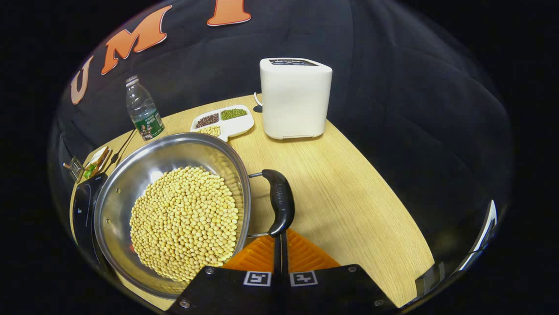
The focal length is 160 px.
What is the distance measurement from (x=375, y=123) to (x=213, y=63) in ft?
2.28

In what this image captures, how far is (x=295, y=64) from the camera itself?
0.22 m

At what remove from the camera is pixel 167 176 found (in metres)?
0.22

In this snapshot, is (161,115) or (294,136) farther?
(161,115)

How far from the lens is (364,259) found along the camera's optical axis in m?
0.12

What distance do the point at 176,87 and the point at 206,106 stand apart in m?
0.17

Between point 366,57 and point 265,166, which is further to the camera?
point 366,57

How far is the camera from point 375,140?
1.935 feet

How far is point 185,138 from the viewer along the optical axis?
219mm

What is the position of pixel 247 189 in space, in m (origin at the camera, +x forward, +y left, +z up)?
(0.140, 0.029, -0.033)

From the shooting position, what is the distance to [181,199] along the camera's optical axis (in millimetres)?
187

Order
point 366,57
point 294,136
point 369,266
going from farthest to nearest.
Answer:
point 366,57
point 294,136
point 369,266

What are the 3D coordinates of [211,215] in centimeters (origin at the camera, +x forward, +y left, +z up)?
(17.2, 8.6, -8.2)

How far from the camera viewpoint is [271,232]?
0.12m

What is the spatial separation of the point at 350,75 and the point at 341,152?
553mm

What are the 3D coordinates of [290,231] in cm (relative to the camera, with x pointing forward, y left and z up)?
(12.3, -1.0, -7.4)

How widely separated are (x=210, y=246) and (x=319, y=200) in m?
0.15

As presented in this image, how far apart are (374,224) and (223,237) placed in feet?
0.62

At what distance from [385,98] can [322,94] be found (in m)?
0.45

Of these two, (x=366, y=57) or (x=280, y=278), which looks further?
(x=366, y=57)

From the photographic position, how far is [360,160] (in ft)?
0.81

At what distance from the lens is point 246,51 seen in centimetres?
44.4

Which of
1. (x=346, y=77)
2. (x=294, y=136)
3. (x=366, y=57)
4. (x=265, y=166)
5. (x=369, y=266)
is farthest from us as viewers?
(x=346, y=77)
